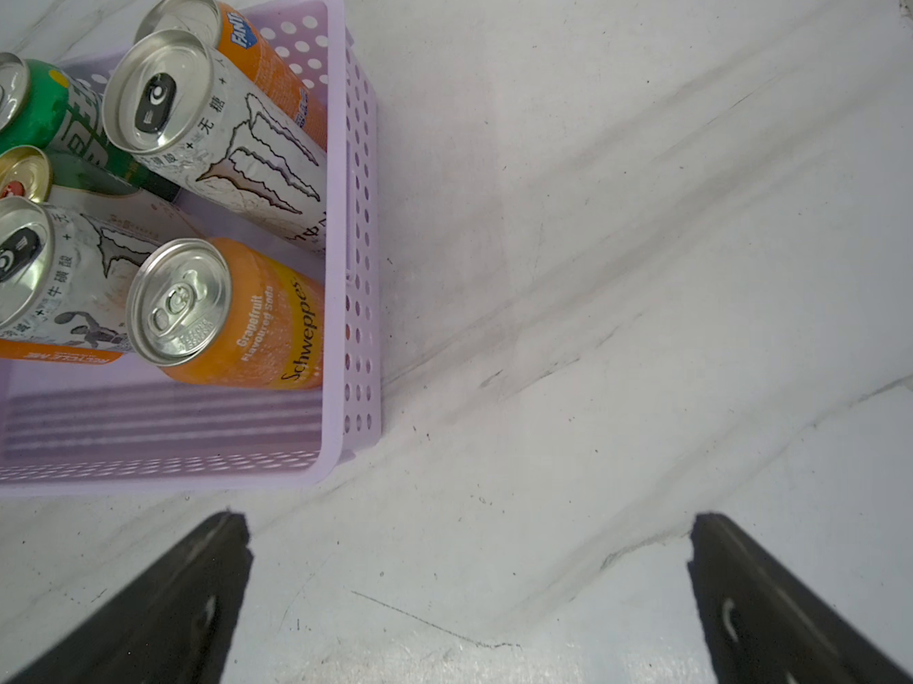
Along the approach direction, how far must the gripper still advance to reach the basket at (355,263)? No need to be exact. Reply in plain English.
The along-axis distance from the fingertips to the basket at (355,263) works out to 6 in.

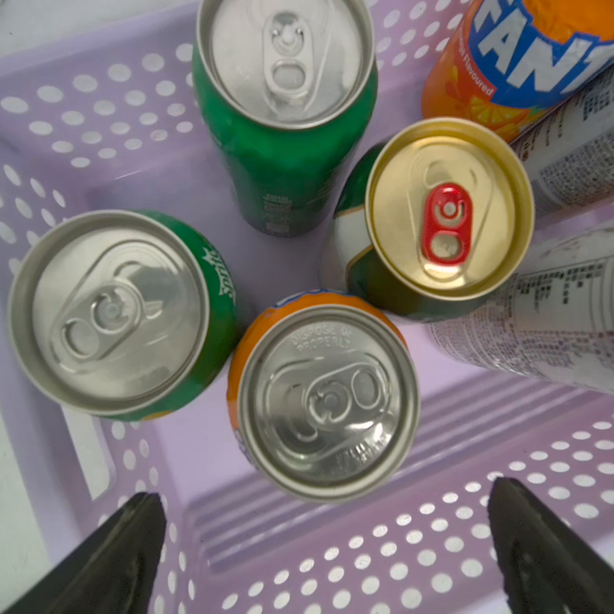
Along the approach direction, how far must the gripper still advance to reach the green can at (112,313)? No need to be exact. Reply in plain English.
The along-axis distance from the fingertips to the green can at (112,313) works out to 1 in.

